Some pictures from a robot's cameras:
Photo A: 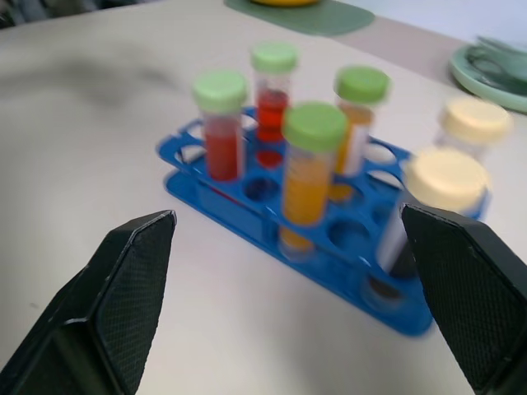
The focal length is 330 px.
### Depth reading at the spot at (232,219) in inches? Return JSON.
{"estimate_in": 10.1}

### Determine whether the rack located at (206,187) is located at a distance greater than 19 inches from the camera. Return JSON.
{"estimate": false}

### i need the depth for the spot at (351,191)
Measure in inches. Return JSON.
{"estimate_in": 9.7}

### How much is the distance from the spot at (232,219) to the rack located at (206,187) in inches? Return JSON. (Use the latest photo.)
{"estimate_in": 1.2}

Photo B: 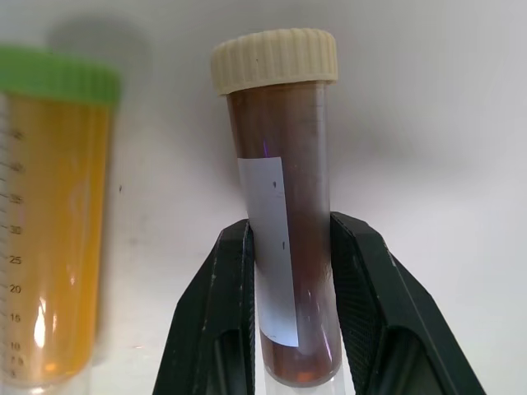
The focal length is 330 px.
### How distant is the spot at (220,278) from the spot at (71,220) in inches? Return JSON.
{"estimate_in": 2.5}

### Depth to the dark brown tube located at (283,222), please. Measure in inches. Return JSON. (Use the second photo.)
{"estimate_in": 3.2}

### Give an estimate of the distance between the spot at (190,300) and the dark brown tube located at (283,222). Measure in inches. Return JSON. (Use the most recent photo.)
{"estimate_in": 1.2}

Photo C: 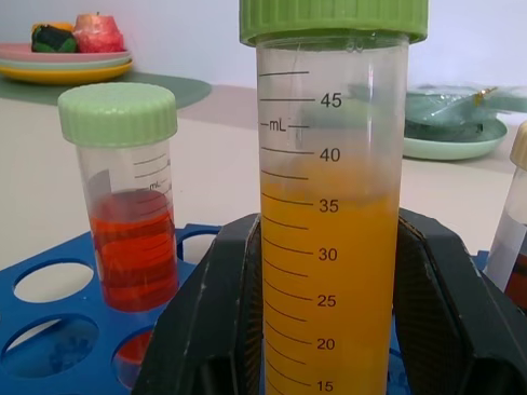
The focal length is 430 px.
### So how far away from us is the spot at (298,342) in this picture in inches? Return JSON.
{"estimate_in": 3.3}

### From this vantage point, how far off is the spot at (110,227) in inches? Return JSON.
{"estimate_in": 5.4}

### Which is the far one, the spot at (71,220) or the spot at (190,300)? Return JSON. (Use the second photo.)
{"estimate": "spot at (71,220)"}

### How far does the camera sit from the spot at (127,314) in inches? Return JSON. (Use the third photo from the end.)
{"estimate_in": 2.6}

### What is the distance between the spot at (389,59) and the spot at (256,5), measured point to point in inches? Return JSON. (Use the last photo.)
{"estimate_in": 1.0}

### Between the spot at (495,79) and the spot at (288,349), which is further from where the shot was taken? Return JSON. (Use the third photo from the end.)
{"estimate": "spot at (495,79)"}

